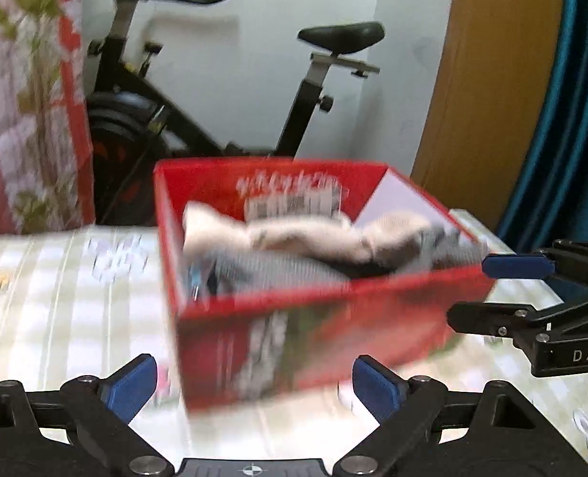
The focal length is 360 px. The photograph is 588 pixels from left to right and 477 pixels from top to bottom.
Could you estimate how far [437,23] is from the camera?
756mm

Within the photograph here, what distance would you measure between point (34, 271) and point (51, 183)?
43.1cm

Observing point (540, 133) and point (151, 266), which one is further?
point (540, 133)

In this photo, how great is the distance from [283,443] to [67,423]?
22.9 cm

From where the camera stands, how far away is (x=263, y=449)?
252mm

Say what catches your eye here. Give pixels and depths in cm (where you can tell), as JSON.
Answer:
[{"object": "bench", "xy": [35, 296], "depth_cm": 33.3}, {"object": "teal curtain", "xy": [586, 95]}]

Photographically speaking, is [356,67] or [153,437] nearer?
[153,437]

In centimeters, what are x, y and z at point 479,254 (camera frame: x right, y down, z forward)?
(17.2, 1.1, 29.8)

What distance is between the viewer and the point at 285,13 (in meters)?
1.089

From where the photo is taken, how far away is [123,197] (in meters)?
1.069

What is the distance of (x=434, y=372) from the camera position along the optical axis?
346 millimetres

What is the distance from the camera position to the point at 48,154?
0.658 m

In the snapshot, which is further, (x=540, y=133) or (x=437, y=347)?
(x=540, y=133)

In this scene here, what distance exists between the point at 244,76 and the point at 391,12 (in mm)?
574

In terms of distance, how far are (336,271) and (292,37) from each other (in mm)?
1101

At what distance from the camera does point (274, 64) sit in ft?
3.896

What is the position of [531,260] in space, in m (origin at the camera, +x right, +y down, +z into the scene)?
(0.175, 0.011, 0.220)

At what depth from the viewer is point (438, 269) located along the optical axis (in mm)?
307
